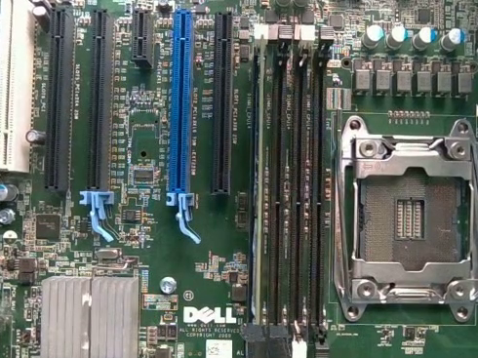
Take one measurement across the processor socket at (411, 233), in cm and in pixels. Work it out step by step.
True size ≈ 8.4 cm
Opposite edges: (411, 137), (411, 303)
Apparent size = 303 − 137 = 166 px
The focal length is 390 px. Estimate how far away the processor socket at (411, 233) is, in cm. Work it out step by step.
Depth = focal length × true size / apparent size = 390 × 8.4 / 166 = 19.7 cm
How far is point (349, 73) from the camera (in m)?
0.200
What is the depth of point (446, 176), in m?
0.191
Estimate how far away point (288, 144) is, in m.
0.197
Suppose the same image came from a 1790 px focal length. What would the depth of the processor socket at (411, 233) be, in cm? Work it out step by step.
Depth = focal length × true size / apparent size = 1790 × 8.4 / 166 = 90.6 cm
